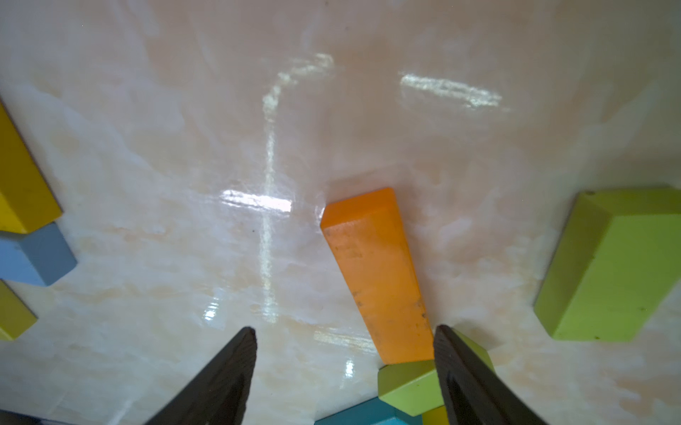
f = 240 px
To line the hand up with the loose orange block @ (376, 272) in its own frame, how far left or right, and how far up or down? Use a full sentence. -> The alignment correction needed for the loose orange block @ (376, 272) in gripper coordinates is 1.4 cm to the right and 2.4 cm up.
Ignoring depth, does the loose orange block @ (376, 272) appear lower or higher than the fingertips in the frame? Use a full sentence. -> The loose orange block @ (376, 272) is higher in the frame.
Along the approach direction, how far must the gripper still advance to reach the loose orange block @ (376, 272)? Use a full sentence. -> Measured along the approach axis, the fingertips are short of the loose orange block @ (376, 272) by 1.2 cm.
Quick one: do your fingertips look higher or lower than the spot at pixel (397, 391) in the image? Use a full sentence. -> In the image, the fingertips appear higher than the spot at pixel (397, 391).
